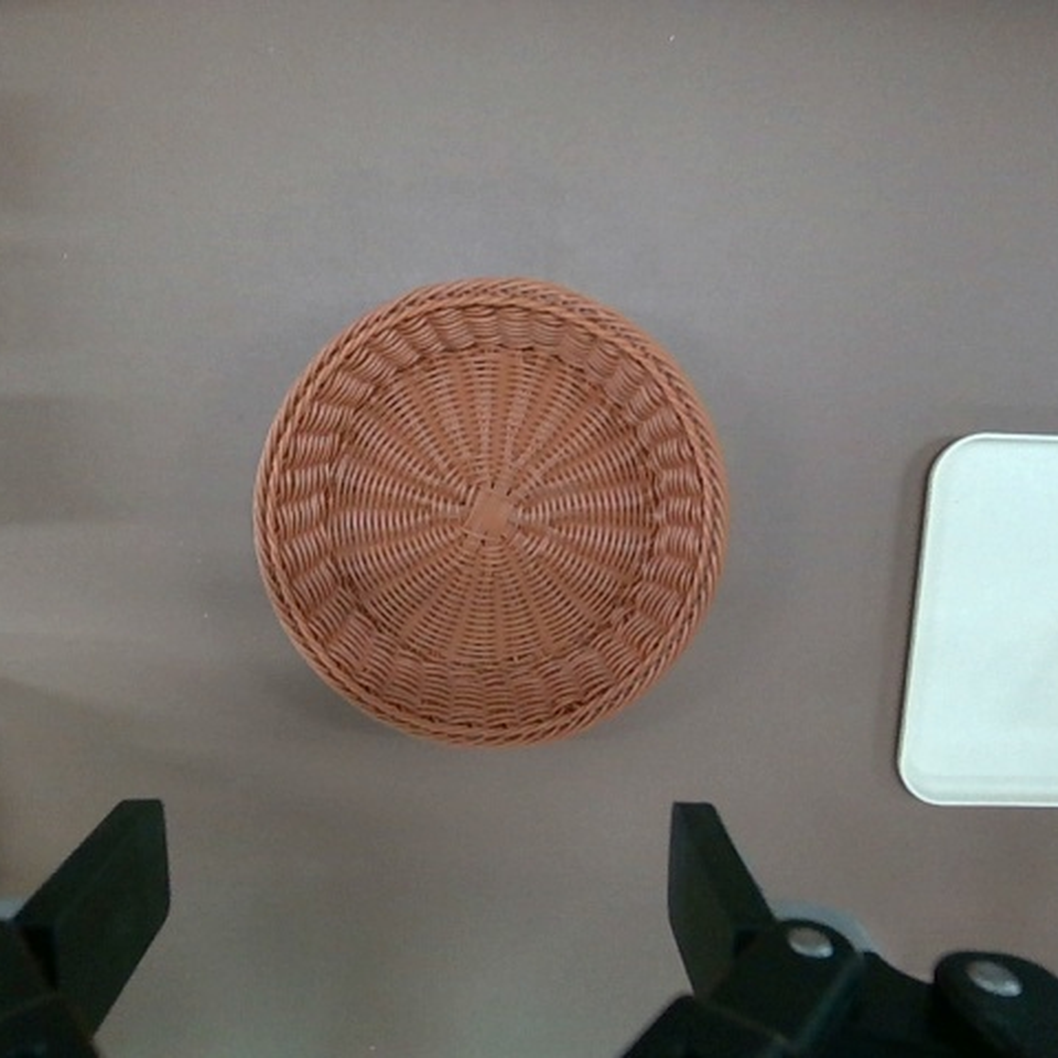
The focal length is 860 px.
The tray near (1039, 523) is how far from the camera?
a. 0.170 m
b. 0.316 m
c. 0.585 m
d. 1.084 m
c. 0.585 m
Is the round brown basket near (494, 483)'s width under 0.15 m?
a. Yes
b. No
b. No
